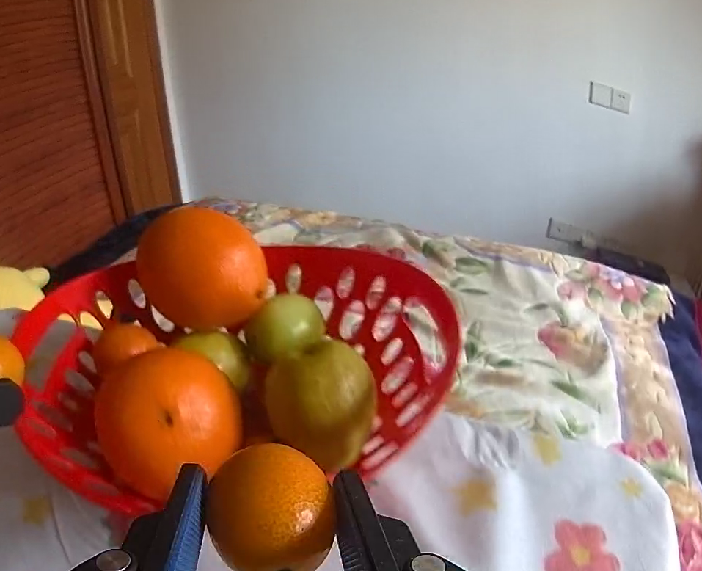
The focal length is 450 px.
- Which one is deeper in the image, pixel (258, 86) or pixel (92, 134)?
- pixel (258, 86)
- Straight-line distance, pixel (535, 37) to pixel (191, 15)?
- 147cm
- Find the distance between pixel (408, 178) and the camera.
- 192cm
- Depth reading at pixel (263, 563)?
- 9cm
